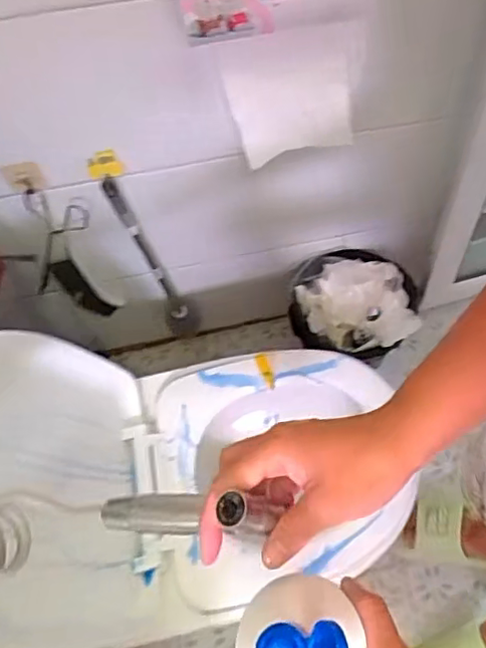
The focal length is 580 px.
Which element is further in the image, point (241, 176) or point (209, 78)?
point (241, 176)

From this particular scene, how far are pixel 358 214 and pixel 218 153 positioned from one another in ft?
1.22

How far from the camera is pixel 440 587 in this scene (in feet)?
3.95

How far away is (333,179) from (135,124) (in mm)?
387

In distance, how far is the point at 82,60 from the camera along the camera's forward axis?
781mm

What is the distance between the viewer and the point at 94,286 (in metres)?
1.26

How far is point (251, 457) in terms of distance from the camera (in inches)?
14.23

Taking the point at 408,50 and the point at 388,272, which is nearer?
the point at 408,50

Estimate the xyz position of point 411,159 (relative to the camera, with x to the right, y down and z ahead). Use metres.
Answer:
(0.326, -0.320, 1.058)

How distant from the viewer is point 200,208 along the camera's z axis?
1.07 m

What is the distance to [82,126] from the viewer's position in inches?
34.70

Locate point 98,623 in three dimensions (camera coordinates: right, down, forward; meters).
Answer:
(-0.165, 0.345, 0.758)

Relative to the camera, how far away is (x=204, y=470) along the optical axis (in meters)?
1.14

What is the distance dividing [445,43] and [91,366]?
2.300 feet

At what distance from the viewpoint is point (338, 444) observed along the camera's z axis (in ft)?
1.15

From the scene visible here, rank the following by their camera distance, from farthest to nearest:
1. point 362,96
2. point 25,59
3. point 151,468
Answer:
point 151,468, point 362,96, point 25,59

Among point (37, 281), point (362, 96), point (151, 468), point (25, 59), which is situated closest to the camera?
point (25, 59)

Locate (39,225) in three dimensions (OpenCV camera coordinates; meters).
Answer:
(-0.356, -0.179, 1.041)

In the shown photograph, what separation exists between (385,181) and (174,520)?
0.88 m

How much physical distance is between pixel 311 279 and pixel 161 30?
61.5 cm

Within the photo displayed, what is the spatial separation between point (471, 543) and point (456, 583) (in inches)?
3.72

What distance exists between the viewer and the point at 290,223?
1.18 meters

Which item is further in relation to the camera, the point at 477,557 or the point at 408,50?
the point at 477,557
